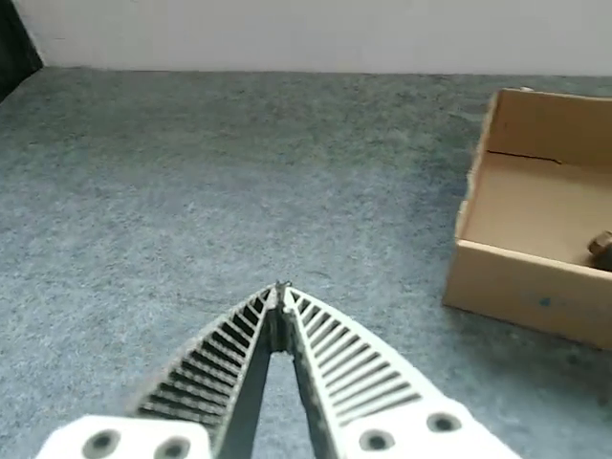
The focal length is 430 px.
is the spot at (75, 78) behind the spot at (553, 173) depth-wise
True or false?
True.

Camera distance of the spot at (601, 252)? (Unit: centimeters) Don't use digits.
Twenty-three centimetres.

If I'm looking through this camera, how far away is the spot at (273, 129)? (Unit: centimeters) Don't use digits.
Thirty-nine centimetres.

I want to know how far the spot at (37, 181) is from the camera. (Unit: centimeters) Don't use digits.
Thirty-six centimetres.

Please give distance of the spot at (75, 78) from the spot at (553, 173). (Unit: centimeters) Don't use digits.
Fifty centimetres.

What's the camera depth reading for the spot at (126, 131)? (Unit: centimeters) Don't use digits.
Forty-one centimetres.

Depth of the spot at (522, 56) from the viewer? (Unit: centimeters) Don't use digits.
Forty centimetres.

